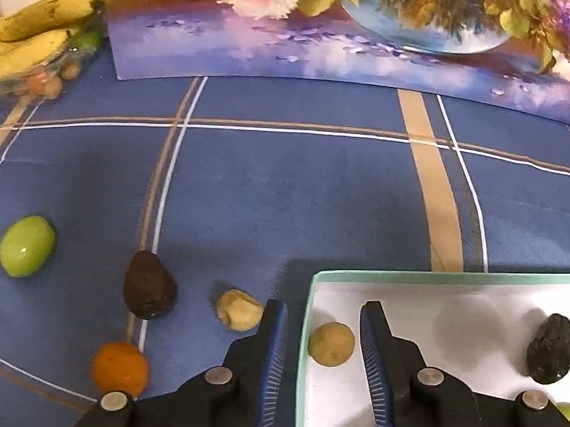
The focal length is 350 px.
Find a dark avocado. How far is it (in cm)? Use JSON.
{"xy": [149, 285], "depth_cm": 18.4}
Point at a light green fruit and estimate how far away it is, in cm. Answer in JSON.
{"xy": [27, 245], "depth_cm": 18.0}
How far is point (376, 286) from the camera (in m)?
0.21
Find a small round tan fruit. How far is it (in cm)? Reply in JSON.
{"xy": [331, 344], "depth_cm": 18.5}
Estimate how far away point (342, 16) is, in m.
0.27
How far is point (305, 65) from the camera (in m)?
0.31
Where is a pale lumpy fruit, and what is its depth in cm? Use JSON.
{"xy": [239, 310], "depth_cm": 19.0}
